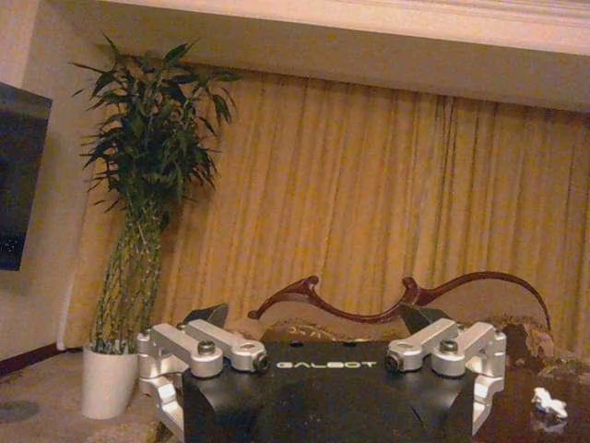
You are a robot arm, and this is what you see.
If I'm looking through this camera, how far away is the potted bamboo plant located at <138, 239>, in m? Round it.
2.06 metres

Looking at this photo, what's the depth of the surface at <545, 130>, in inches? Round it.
105 inches

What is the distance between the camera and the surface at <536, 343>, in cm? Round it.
176 centimetres

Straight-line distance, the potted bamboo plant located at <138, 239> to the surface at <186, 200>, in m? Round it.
0.64 metres

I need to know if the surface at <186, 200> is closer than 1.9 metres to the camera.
no

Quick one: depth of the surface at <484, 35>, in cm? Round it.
194 centimetres

